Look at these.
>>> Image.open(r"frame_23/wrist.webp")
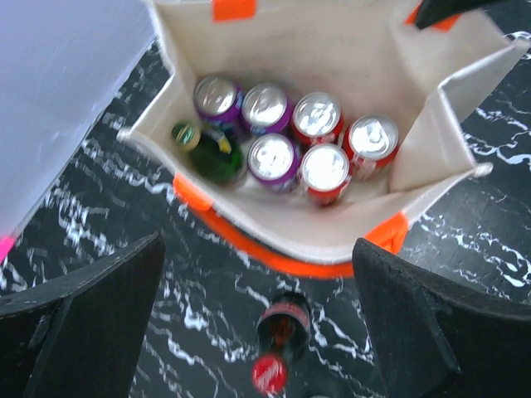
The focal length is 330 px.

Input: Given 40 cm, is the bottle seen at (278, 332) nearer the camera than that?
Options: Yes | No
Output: Yes
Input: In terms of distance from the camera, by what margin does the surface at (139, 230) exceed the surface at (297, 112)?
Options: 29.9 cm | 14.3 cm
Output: 14.3 cm
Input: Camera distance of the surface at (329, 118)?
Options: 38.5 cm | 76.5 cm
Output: 38.5 cm
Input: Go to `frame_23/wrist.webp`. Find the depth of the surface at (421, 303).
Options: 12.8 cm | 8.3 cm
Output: 8.3 cm
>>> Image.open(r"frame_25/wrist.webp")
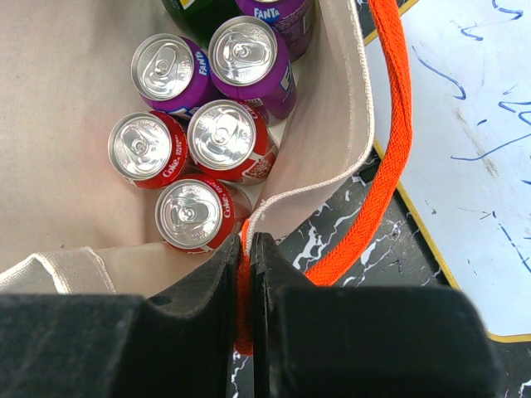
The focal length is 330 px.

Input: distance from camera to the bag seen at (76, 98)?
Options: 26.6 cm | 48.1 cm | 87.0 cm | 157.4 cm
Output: 26.6 cm
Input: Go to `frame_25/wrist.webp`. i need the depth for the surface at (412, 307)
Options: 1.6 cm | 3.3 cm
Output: 3.3 cm
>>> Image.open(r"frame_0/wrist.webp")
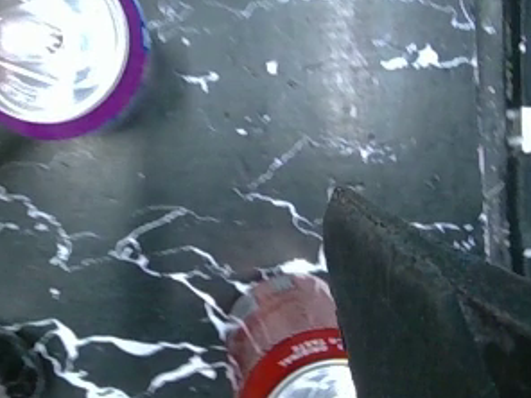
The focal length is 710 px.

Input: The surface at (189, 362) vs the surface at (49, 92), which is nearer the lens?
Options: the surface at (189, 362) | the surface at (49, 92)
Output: the surface at (49, 92)
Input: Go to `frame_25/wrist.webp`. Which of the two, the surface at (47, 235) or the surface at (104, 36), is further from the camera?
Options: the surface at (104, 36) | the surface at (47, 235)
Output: the surface at (104, 36)
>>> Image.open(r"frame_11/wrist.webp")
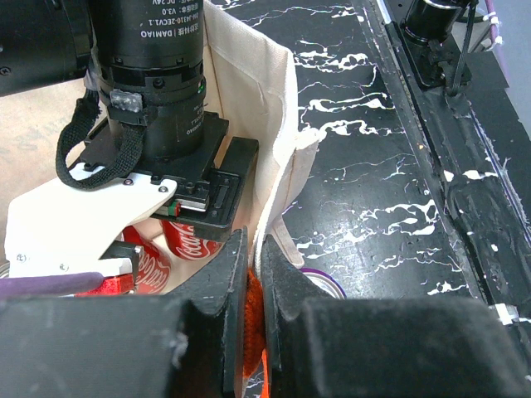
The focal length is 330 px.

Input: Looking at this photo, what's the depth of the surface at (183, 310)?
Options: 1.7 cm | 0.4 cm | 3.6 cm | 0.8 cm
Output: 3.6 cm
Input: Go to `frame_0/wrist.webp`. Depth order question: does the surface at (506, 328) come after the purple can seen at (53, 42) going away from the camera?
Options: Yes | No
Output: No
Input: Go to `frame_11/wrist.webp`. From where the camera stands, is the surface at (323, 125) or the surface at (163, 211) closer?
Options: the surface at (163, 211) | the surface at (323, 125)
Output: the surface at (163, 211)
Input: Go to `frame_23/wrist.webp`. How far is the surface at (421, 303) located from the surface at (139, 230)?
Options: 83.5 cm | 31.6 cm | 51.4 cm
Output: 51.4 cm
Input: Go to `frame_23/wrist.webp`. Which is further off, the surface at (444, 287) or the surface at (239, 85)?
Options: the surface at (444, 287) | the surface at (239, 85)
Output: the surface at (239, 85)
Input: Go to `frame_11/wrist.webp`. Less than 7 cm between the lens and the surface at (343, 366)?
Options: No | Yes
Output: Yes
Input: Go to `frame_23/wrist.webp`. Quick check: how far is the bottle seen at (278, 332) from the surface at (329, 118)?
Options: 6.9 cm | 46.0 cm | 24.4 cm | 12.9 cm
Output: 24.4 cm
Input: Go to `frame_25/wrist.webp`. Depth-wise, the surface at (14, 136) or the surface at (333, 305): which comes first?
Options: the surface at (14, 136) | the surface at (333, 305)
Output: the surface at (333, 305)
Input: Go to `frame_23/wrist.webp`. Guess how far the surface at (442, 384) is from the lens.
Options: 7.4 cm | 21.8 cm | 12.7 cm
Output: 7.4 cm
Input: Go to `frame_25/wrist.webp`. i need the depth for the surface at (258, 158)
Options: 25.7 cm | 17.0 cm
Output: 25.7 cm
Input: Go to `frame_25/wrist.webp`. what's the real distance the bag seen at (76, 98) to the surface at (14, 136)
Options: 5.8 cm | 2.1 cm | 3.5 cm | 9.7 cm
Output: 5.8 cm
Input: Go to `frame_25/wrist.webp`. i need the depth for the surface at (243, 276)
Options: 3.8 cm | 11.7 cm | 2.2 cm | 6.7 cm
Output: 11.7 cm
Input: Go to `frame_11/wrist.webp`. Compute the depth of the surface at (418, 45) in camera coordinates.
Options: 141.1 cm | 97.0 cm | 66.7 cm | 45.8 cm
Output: 45.8 cm
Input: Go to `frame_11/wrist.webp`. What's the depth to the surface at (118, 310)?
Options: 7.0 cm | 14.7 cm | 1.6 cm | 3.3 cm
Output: 3.3 cm
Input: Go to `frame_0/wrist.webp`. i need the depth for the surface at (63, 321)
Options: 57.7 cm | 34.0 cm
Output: 34.0 cm
